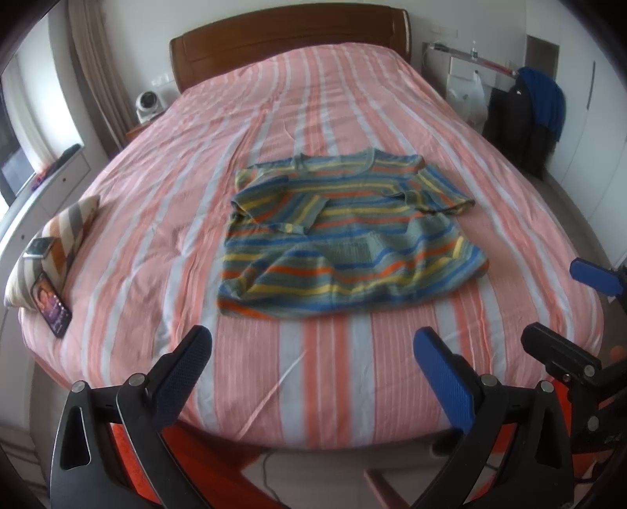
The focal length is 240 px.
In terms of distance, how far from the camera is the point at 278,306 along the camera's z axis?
0.916 ft

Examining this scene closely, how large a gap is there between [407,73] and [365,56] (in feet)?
0.93

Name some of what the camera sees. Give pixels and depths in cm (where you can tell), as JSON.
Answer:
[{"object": "wooden headboard", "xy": [290, 39]}, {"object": "striped shirt", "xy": [349, 235], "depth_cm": 35.3}, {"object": "bed", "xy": [337, 396], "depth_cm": 23.9}, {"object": "striped pillow", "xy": [59, 235]}, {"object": "phone", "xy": [51, 309]}]

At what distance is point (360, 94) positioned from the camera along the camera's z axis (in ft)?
2.82

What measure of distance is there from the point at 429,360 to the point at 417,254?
227 millimetres

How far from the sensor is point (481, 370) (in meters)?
0.23

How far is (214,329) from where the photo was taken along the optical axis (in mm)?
287

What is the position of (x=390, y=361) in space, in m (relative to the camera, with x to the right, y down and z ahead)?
(0.091, 0.117, 0.249)

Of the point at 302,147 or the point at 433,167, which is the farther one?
the point at 302,147

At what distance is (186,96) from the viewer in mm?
1271

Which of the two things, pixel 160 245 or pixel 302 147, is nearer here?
pixel 160 245

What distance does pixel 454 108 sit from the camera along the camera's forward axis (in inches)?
47.42

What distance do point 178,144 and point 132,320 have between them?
2.171ft

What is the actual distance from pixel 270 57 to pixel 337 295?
5.845 ft

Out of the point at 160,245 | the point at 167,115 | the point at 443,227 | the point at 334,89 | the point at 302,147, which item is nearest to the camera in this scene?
the point at 443,227

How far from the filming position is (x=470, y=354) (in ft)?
0.78

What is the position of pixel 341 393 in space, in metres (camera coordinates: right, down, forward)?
(0.034, 0.150, 0.240)

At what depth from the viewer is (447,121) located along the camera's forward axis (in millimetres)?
619
